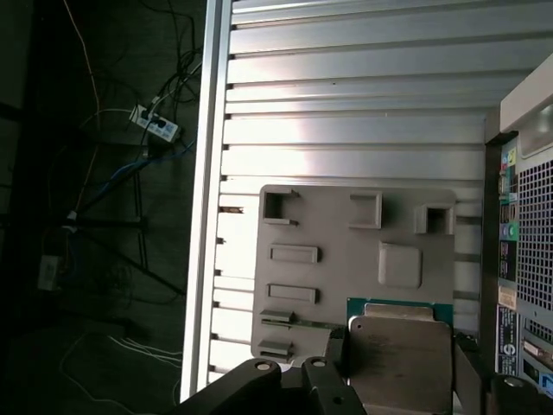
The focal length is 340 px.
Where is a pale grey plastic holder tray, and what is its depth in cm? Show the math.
Location: (334, 245)
Edge pixels: (256, 273), (453, 278)
Size in the image = sqrt((453 - 256)^2 + (278 - 273)^2) = 197 px
Real size ≈ 20.2 cm
Distance from the camera = focal length * real size / size in the image = 340 * 20.2 / 197 = 34.9 cm
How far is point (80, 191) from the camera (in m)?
1.333
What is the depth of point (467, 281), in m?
0.338
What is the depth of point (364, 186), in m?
0.371
